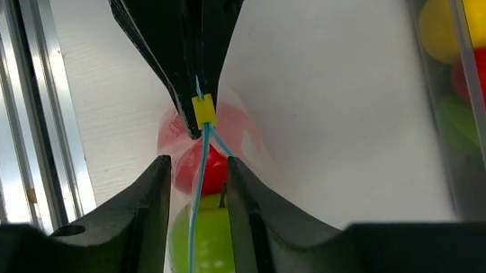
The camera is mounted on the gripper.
left or right from the gripper to the red fruit at pixel (214, 180): Right
the green apple offset from gripper (L/R): 0.9 centimeters to the right
the red fruit at pixel (214, 180) offset from the gripper tips along pointing direction: 5.0 centimeters
